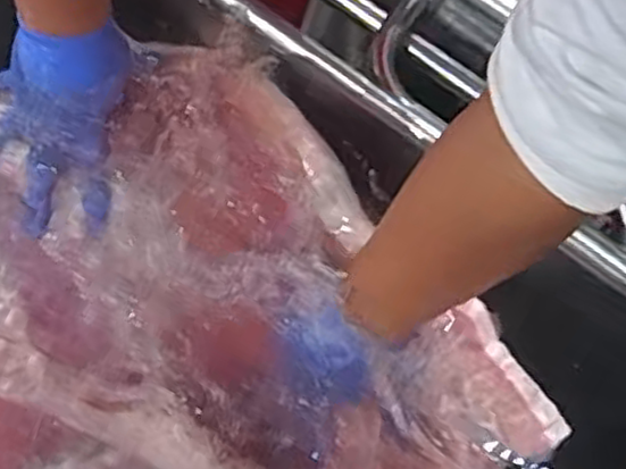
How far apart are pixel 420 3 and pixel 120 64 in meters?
0.236

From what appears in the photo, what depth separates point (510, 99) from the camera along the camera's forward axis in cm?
35.1

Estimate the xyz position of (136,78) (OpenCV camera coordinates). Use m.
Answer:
(-0.133, -0.118, 0.571)

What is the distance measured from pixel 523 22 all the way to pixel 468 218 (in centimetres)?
11.9

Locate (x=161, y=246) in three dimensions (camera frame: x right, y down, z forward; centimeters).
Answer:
(-10.3, 0.8, 51.5)

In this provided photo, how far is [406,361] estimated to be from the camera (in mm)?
515

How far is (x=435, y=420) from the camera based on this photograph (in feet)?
1.781

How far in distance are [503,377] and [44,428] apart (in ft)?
1.152

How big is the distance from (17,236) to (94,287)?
0.094 meters

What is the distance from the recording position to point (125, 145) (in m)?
0.554

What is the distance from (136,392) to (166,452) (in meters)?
0.057

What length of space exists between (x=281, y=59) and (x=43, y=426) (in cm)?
34.3

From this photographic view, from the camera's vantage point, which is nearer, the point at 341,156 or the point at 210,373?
the point at 210,373

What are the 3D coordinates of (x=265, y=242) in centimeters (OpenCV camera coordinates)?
(-3.3, 0.6, 52.7)

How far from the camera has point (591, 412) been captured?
24.43 inches

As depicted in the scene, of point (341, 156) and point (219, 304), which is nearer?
point (219, 304)

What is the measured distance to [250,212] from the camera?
1.750ft

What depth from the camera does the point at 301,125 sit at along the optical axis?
58.3cm

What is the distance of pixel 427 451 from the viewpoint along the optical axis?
0.540 meters

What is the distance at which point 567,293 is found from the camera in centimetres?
68.5

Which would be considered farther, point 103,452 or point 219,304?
point 103,452
